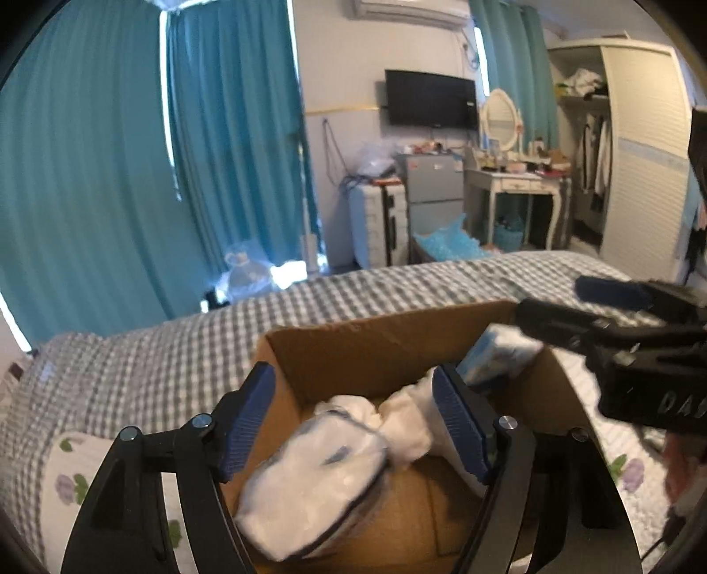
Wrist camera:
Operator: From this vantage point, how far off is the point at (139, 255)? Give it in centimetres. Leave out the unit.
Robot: 102.7
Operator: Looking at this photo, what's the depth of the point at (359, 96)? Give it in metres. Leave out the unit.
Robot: 1.476
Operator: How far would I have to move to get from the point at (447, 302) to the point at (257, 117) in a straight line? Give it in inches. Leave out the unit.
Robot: 71.6
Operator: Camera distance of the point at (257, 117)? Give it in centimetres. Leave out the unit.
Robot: 147.5
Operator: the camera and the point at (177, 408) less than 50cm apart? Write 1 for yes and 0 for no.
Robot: 1
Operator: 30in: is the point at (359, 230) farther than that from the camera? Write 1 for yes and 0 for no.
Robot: 1
